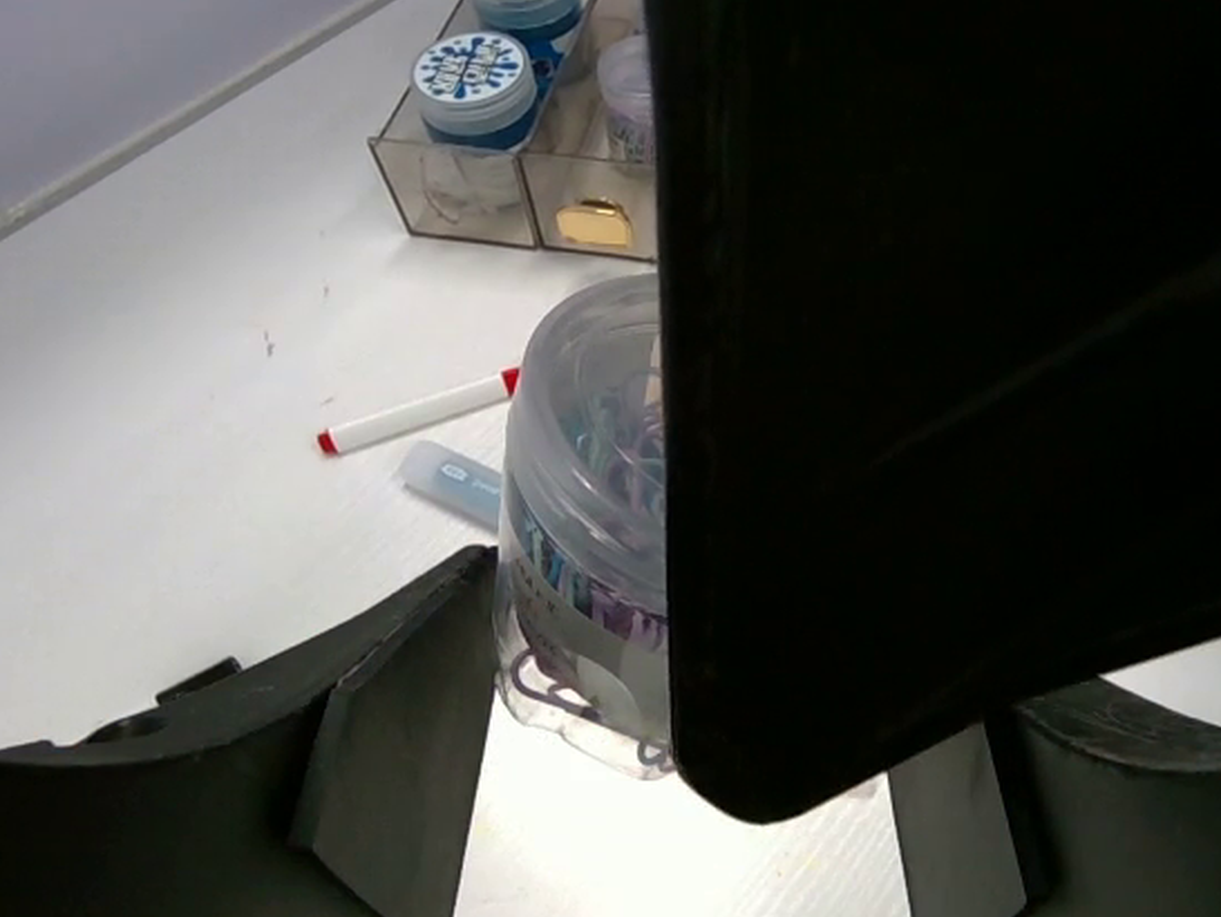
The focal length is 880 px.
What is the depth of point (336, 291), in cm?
47.3
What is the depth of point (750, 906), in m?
0.32
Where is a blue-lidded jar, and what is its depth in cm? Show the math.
Pixel: (477, 95)
Edge pixels: (414, 90), (537, 90)
Size in the image = 537 − 414 = 123 px
Real size ≈ 6.2 cm
Distance from the camera = focal length × real size ÷ size in the image = 880 × 6.2 ÷ 123 = 44.4 cm
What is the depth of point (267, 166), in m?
0.53
